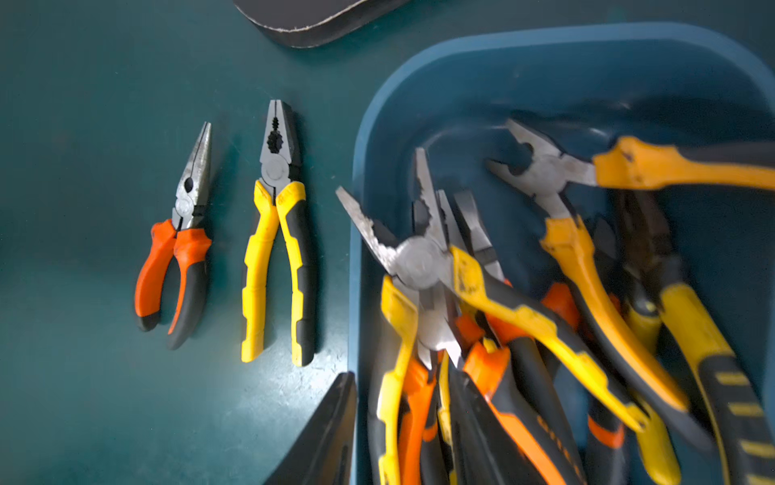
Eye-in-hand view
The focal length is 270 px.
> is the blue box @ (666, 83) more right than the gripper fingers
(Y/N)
Y.
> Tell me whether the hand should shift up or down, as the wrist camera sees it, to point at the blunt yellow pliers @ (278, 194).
up
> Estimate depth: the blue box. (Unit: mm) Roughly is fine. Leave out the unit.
125
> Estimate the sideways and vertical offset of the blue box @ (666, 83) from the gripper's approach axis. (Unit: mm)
right by 119 and up by 91
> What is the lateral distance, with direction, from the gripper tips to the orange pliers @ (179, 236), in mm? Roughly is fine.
left by 167
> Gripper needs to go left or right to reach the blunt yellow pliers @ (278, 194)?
left
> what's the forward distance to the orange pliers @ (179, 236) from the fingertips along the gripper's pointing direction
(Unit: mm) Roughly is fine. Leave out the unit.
118
